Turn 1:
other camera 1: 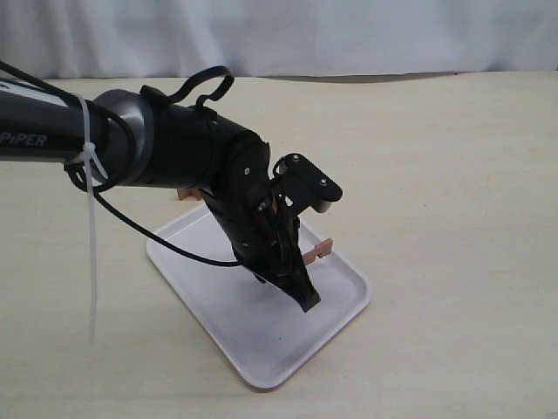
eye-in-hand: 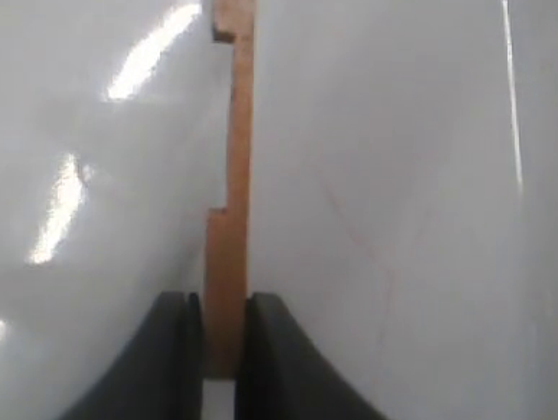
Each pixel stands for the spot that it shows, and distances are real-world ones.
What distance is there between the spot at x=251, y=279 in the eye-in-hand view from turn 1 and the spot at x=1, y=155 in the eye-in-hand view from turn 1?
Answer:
Measured in 3D, the distance from the spot at x=251, y=279 in the eye-in-hand view from turn 1 to the spot at x=1, y=155 in the eye-in-hand view from turn 1 is 5.9 cm.
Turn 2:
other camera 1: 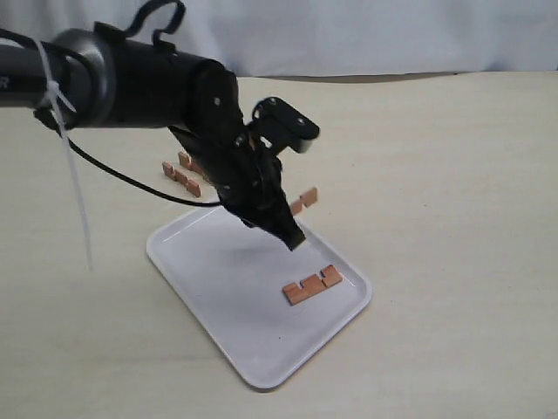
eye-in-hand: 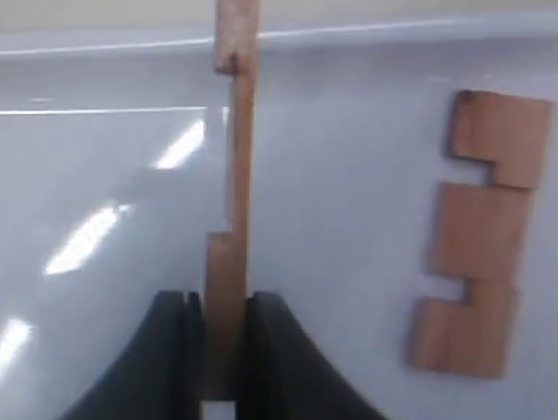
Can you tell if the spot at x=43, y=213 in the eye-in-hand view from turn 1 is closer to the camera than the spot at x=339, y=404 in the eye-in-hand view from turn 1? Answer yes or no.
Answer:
No.
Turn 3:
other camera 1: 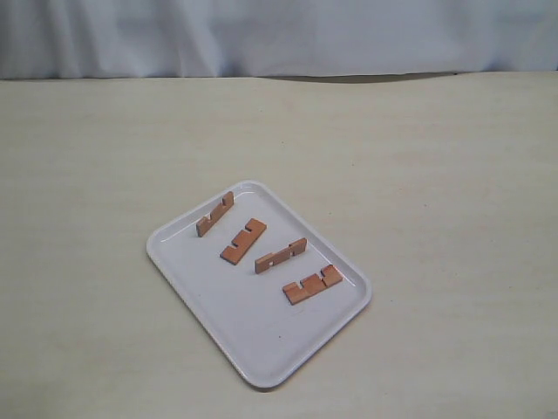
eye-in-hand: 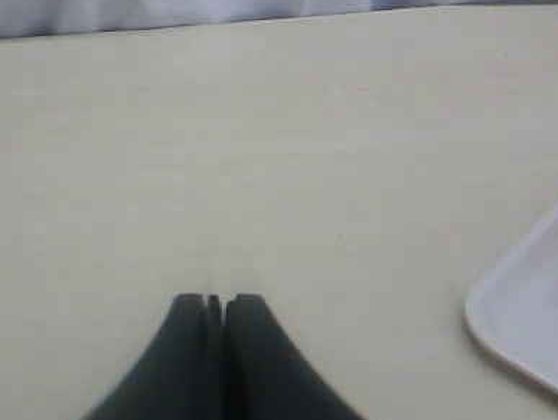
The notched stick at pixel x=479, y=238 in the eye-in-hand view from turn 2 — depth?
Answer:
The picture puts the notched stick at pixel x=479, y=238 in the eye-in-hand view from turn 2 at a depth of 19.4 cm.
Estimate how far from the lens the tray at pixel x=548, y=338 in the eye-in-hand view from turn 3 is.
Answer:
The distance from the camera to the tray at pixel x=548, y=338 in the eye-in-hand view from turn 3 is 35.5 cm.
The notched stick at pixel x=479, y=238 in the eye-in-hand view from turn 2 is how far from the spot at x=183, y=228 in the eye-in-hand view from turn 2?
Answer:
The actual distance between the spot at x=183, y=228 in the eye-in-hand view from turn 2 and the notched stick at pixel x=479, y=238 in the eye-in-hand view from turn 2 is close to 7.9 cm.
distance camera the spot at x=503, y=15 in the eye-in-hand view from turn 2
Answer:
The spot at x=503, y=15 in the eye-in-hand view from turn 2 has a depth from the camera of 19.4 cm.
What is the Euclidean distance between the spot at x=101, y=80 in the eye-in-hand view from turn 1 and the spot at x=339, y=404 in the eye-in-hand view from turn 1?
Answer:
As the crow flies, the spot at x=101, y=80 in the eye-in-hand view from turn 1 to the spot at x=339, y=404 in the eye-in-hand view from turn 1 is 9.2 cm.
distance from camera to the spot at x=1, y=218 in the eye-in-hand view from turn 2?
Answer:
Relative to the camera, the spot at x=1, y=218 in the eye-in-hand view from turn 2 sits at a depth of 18.4 cm.
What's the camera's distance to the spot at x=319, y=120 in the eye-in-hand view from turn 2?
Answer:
The spot at x=319, y=120 in the eye-in-hand view from turn 2 sits 19.2 cm from the camera.
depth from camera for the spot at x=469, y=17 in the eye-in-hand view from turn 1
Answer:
The spot at x=469, y=17 in the eye-in-hand view from turn 1 has a depth from the camera of 15.3 cm.
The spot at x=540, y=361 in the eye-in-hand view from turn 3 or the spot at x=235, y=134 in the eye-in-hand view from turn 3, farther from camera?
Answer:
Looking at the spot at x=540, y=361 in the eye-in-hand view from turn 3 and the spot at x=235, y=134 in the eye-in-hand view from turn 3, the one further back is the spot at x=235, y=134 in the eye-in-hand view from turn 3.
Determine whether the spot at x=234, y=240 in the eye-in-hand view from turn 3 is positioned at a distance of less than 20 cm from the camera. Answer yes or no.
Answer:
No.
